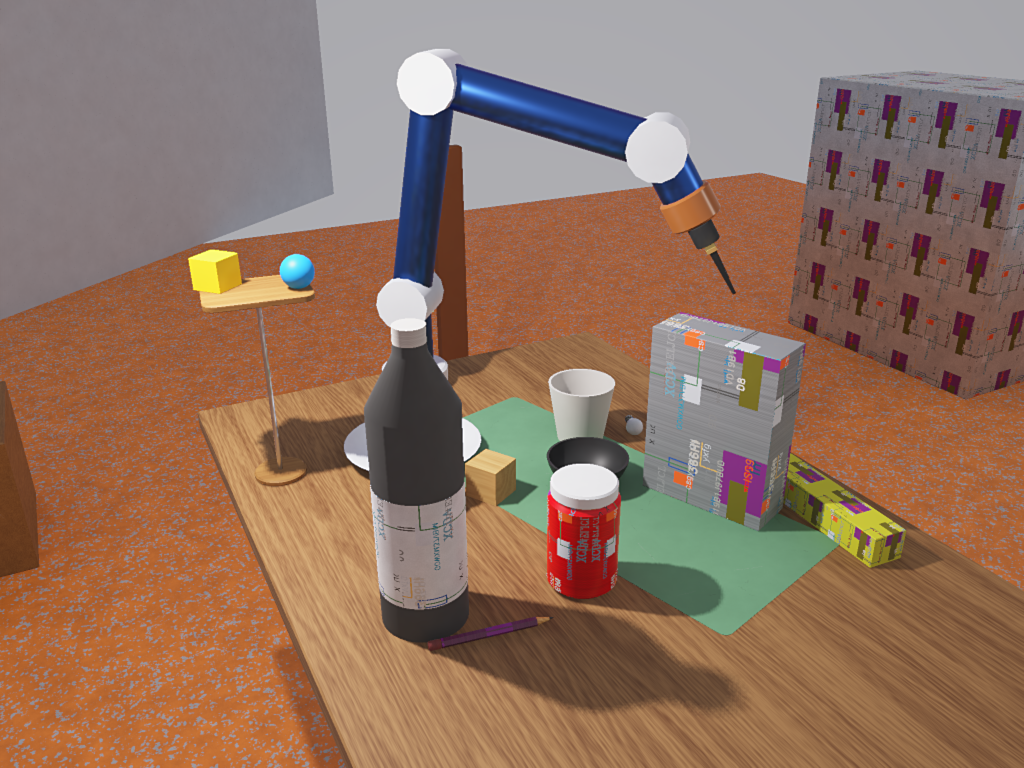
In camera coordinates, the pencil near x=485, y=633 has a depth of 84.3 cm.
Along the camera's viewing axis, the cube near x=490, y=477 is 104.8 cm out.
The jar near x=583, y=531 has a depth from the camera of 85.8 cm.
